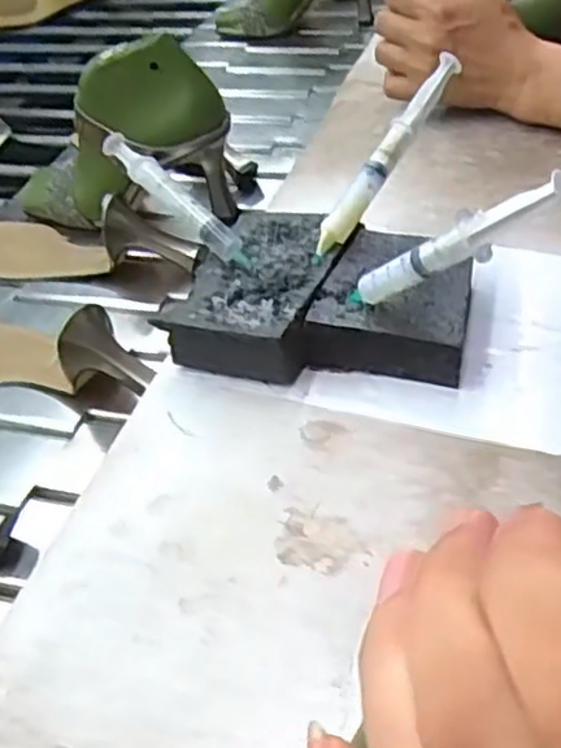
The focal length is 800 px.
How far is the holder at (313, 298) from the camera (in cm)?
47.5
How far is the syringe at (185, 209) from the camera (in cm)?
48.8
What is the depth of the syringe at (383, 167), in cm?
48.6
